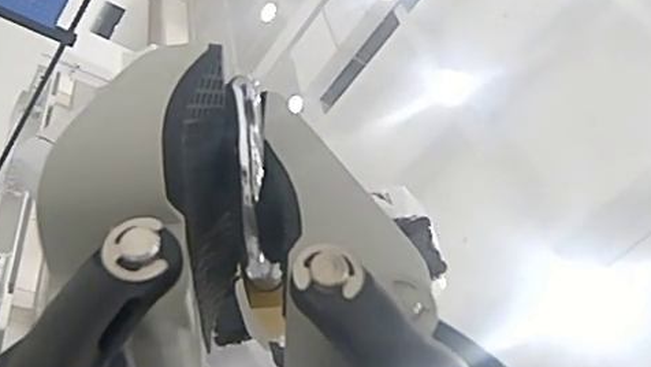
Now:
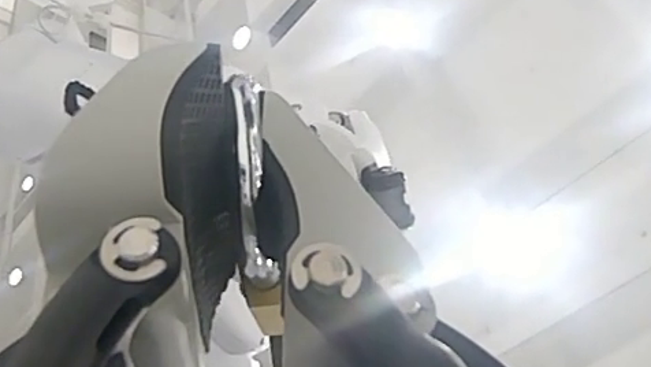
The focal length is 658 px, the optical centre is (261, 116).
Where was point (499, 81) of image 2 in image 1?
[561, 133]
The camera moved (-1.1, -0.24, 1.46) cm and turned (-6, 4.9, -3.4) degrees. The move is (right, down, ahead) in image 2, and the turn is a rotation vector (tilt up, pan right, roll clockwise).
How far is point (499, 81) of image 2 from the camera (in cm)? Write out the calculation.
Same point in image 1: (561, 133)
Lens distortion: small
Corrected for the turn = (561, 133) rotated by (6, -4.9, 3.4) degrees = (496, 80)
Disparity in x = 496 − 499 = -3 px, too small to triangulate
Depth by eye ≈ 569.9 cm
